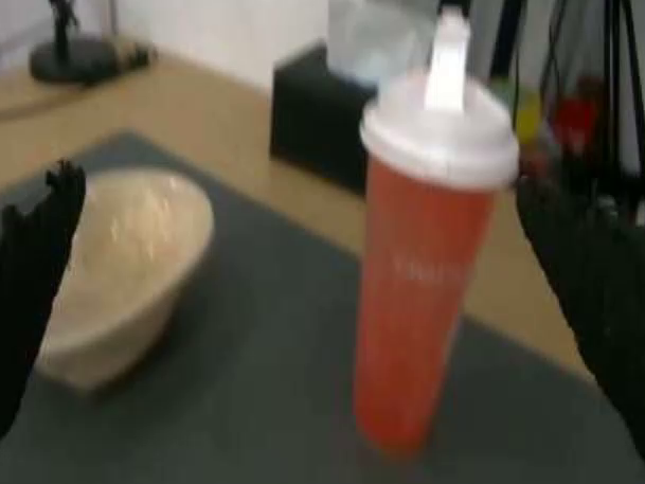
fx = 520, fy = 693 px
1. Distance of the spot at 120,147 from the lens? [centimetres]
It's about 65.6 centimetres away.
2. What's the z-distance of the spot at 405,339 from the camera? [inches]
Roughly 13.4 inches.
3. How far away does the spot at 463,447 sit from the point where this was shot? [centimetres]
The spot at 463,447 sits about 40.8 centimetres away.
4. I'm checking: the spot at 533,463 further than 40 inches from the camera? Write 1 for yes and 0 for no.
0
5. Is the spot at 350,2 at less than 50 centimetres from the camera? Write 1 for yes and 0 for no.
0
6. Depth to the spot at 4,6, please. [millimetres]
About 1113 millimetres from the camera.
